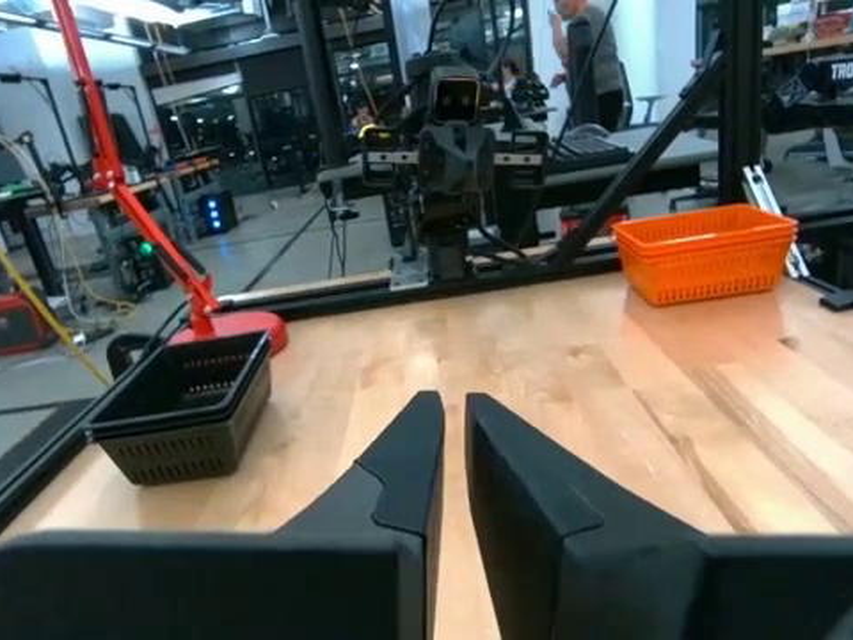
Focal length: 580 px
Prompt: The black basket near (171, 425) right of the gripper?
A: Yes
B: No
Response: B

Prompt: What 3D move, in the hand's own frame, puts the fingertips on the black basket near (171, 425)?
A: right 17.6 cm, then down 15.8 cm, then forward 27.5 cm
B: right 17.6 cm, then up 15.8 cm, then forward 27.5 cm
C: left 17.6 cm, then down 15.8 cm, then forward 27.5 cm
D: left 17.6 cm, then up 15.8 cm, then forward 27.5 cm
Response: C

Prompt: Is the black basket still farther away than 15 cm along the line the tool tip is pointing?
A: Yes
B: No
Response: A

